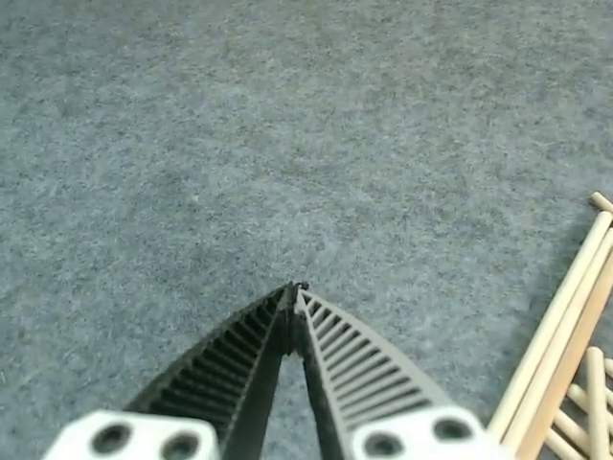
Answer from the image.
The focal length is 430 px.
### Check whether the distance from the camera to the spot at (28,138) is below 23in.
Yes.

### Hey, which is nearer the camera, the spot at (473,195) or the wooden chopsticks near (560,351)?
Looks like the wooden chopsticks near (560,351).

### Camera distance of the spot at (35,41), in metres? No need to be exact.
The spot at (35,41) sits about 0.33m away.

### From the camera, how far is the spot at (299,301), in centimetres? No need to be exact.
The camera is 13cm from the spot at (299,301).

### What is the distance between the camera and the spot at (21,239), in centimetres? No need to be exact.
The spot at (21,239) sits about 23cm away.

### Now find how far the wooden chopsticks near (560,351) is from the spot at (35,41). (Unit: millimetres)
Estimated: 390mm.

